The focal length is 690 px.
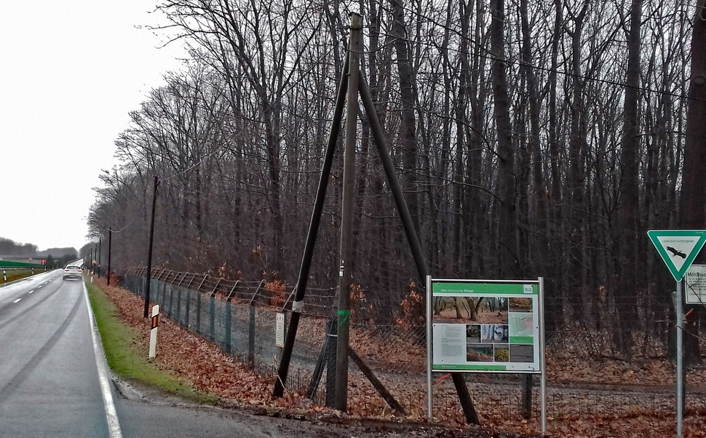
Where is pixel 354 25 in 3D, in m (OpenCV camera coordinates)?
(0.02, -3.14, 11.13)

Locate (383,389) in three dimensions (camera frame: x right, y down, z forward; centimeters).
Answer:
(47, 262, 1068)

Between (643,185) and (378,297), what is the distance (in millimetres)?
10706

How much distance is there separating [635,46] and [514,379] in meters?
10.6

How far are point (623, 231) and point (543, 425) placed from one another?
1239 cm

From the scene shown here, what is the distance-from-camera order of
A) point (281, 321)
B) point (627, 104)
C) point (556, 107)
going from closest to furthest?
point (281, 321)
point (627, 104)
point (556, 107)

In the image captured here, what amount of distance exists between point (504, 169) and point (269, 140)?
1321cm

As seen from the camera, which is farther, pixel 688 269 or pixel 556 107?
pixel 556 107

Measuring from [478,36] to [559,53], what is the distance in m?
3.41

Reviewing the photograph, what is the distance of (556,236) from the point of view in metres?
21.4

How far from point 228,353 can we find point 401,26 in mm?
10201

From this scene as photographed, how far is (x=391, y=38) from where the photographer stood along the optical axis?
66.3 feet

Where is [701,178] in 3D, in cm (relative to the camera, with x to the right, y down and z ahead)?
(725, -85, 1467)

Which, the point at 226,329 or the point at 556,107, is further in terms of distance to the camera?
the point at 556,107

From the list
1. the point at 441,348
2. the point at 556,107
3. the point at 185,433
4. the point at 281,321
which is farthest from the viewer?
the point at 556,107

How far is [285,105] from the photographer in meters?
29.8

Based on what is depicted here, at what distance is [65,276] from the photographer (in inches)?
2916

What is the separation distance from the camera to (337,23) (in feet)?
77.4

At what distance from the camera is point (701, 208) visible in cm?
1467

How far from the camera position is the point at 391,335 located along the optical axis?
48.7 ft

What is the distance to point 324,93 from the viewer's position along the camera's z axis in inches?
1019

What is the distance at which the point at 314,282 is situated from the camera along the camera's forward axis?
27566mm
